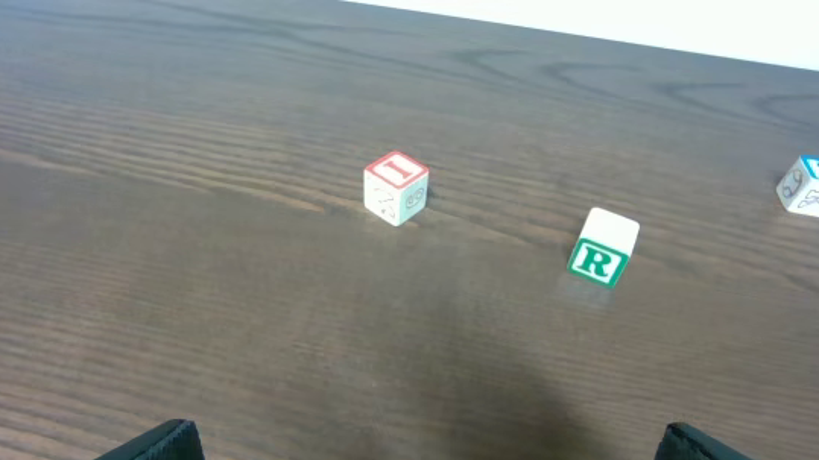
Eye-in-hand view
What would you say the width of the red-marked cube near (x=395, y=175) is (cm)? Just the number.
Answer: 3.8
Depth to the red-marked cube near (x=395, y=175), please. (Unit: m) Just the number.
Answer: 0.300
